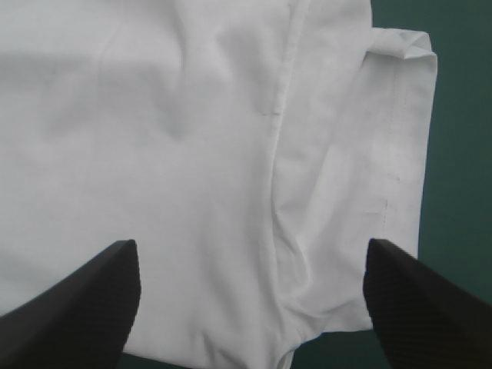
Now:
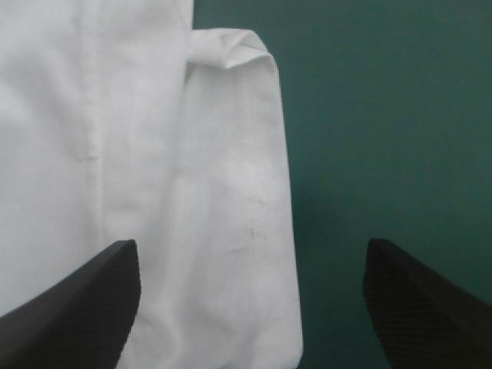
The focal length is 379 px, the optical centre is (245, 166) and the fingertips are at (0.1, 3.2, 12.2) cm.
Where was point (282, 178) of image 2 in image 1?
[419, 163]
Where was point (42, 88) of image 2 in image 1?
[247, 55]
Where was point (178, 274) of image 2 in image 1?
[318, 222]
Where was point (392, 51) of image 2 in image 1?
out of view
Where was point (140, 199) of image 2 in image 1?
[307, 151]
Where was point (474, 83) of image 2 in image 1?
out of view
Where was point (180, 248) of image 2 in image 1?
[323, 202]
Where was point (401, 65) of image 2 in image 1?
out of view
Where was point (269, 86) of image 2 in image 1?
[426, 82]
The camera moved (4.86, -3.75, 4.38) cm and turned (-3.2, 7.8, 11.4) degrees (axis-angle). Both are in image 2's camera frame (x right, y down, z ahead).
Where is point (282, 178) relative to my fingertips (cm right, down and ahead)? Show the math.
In image 1: (419, 163)
Lens distortion: small
Without the rotation = (419, 163) rotated by (3.2, -7.8, -11.4) degrees = (355, 115)
Parallax in x = 355 − 282 = 73 px
Pixels from centre = 355 − 245 = 110 px
Depth = (focal length × move right − pixels from centre × move ahead) ÷ parallax = (379 × 4.86 − 110 × 4.38) ÷ 73 = (1841.94 − 481.8) ÷ 73 = 1360.14 ÷ 73 = 18.6 cm
Right of the camera = (x − centre x) × depth ÷ focal length = (282 − 245) × 18.6 ÷ 379 = 1.8 cm
Down from the camera = (y − centre y) × depth ÷ focal length = (178 − 166) × 18.6 ÷ 379 = 0.6 cm
From the fingertips = (right, down, depth) − fingertips = (1.8, 0.6, 18.6) − (0.1, 3.2, 12.2) = (1.7, -2.6, 6.4) cm
Would closing now pinch that exact spot? no
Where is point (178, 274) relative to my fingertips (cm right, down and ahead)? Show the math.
In image 1: (318, 222)
Lens distortion: small
Without the rotation = (318, 222) rotated by (3.2, -7.8, -11.4) degrees = (273, 190)
Parallax in x = 273 − 178 = 95 px
Pixels from centre = 273 − 245 = 28 px
Depth = (focal length × move right − pixels from centre × move ahead) ÷ parallax = (379 × 4.86 − 28 × 4.38) ÷ 95 = (1841.94 − 122.64) ÷ 95 = 1719.3 ÷ 95 = 18.1 cm
Right of the camera = (x − centre x) × depth ÷ focal length = (178 − 245) × 18.1 ÷ 379 = -3.2 cm
Down from the camera = (y − centre y) × depth ÷ focal length = (274 − 166) × 18.1 ÷ 379 = 5.2 cm
From the fingertips = (right, down, depth) − fingertips = (-3.2, 5.2, 18.1) − (0.1, 3.2, 12.2) = (-3.3, 2.0, 5.9) cm
Would closing now pinch that exact spot? no
